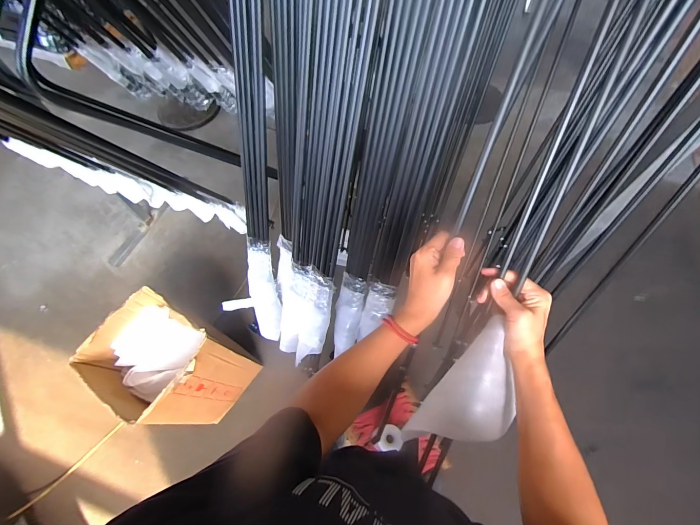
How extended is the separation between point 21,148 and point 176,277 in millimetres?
731

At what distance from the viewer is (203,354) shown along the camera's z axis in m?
0.944

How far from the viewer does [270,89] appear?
0.522 metres

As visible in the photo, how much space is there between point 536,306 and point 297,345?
0.494 m

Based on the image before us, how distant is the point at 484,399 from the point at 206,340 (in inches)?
31.07

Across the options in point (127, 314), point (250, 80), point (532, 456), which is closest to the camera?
point (532, 456)

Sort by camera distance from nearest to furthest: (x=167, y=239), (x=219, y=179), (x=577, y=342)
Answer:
(x=577, y=342), (x=167, y=239), (x=219, y=179)

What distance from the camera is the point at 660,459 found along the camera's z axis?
4.209 feet

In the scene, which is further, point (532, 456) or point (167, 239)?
point (167, 239)

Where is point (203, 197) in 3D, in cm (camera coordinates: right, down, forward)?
(-45.6, -20.3, 102.5)

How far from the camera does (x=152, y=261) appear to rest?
172.5 centimetres

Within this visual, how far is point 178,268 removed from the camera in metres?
1.630

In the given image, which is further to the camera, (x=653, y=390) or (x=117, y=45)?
(x=653, y=390)

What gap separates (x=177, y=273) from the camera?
1.628 metres

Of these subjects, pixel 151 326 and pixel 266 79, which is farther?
pixel 151 326

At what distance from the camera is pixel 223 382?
116.3 cm

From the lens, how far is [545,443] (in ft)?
1.149

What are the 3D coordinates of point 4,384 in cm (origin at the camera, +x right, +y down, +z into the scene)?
(-136.3, 48.4, 130.1)

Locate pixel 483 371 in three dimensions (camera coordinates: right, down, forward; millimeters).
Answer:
(166, 135, 408)

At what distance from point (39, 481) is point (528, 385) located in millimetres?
1777

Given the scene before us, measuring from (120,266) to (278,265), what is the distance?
130.6 cm

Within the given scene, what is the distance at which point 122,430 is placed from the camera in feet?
4.258

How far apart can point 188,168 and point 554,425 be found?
196.5cm
